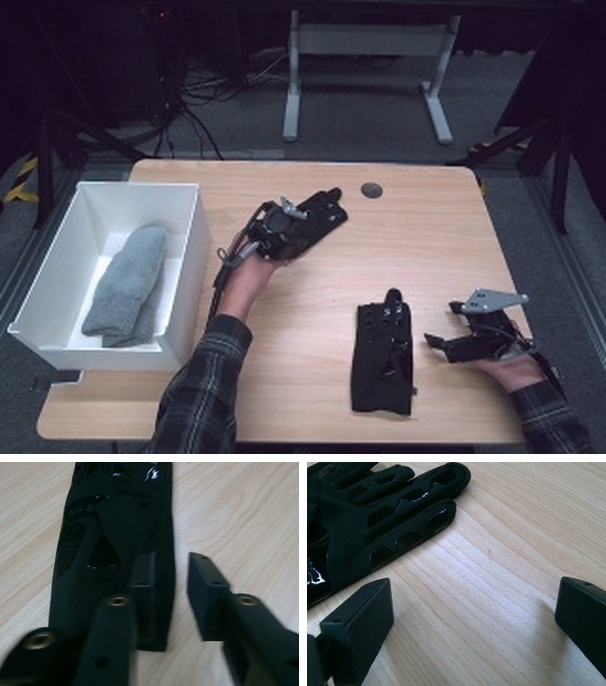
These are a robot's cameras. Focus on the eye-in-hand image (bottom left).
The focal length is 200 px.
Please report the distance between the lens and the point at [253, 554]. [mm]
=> 159 mm
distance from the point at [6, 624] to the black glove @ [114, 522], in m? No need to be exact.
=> 0.11 m
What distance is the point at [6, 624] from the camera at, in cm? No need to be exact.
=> 16 cm
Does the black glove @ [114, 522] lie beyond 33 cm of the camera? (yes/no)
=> No
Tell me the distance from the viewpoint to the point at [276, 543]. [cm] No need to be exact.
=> 16 cm
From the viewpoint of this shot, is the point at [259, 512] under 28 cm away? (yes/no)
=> Yes
